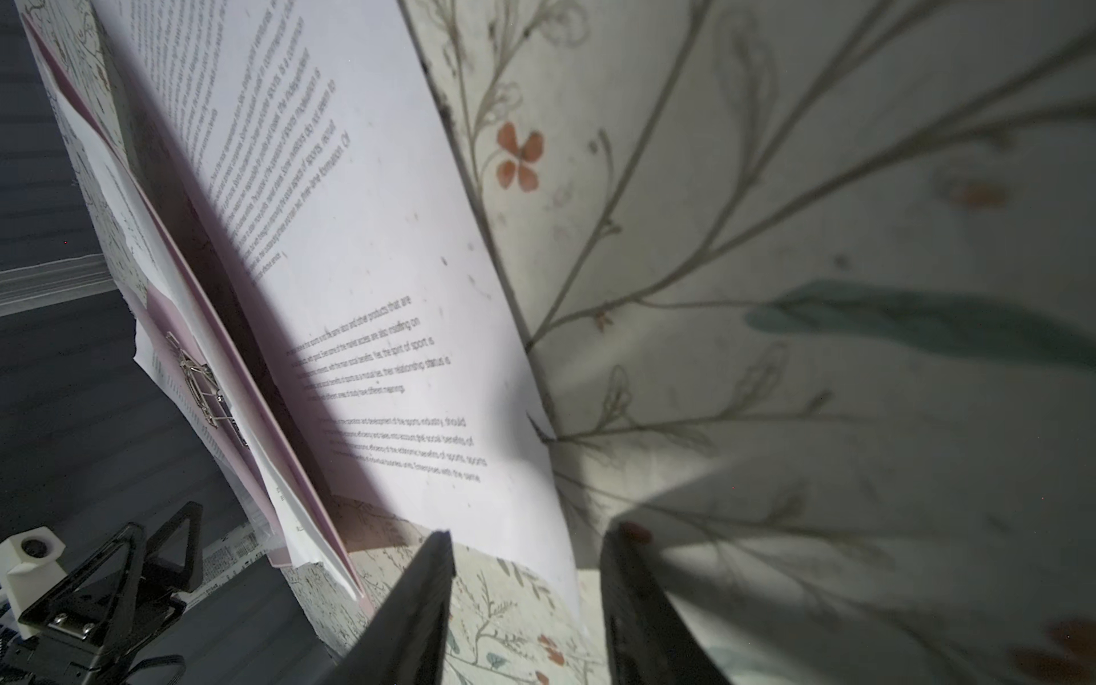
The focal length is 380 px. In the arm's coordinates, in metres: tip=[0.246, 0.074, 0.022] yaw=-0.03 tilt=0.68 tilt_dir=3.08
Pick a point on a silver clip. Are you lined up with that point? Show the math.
Silver clip: at (200, 389)
Where the gripper would land if it went straight down: (557, 513)
Error right in the image ≈ -0.382 m
Error up in the image ≈ -0.110 m (measured in the arm's xy plane; from this camera angle, the point appears above the landing spot)
Image right, in the arm's axes = (cos(yaw), sin(yaw)) = (cos(-0.03), sin(-0.03)) = (1.000, -0.030)
Image up, in the arm's axes = (-sin(yaw), cos(yaw)) = (0.030, 1.000)
Move = error right × image right + error up × image up = -0.382 × (1.000, -0.030) + (-0.110) × (0.030, 1.000) = (-0.385, -0.099) m
Target = tip + move = (0.246, 0.074) + (-0.385, -0.099) = (-0.139, -0.025) m
Distance to move = √((-0.385)² + (-0.099)²) = 0.398 m
Lined up (within 0.02 m)? 0.398 ≥ 0.02, so no
